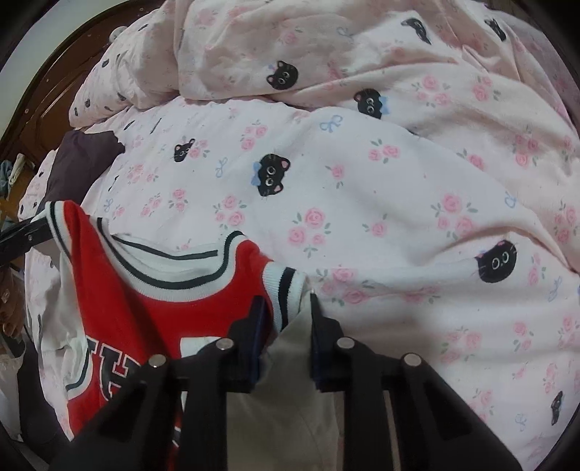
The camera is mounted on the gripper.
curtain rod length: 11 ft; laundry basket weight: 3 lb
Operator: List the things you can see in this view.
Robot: Patterned bedding, a red and white garment, a dark cloth-like item, black gripper parts
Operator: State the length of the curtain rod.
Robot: The curtain rod is 11 ft long.
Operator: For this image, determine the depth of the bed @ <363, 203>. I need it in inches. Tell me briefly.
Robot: The range from the camera to the bed @ <363, 203> is 4.9 in.
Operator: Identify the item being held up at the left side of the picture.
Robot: It is a red, white and black garment with striped trim and lettering on it.
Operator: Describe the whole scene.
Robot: Black gripper parts reach in from the bottom and left edges around a red and white garment with striped trim. The garment is over rumpled white bedding printed with pink roses and small black animal shapes. A dark item lies near the upper left.
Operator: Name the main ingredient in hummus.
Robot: Chickpeas
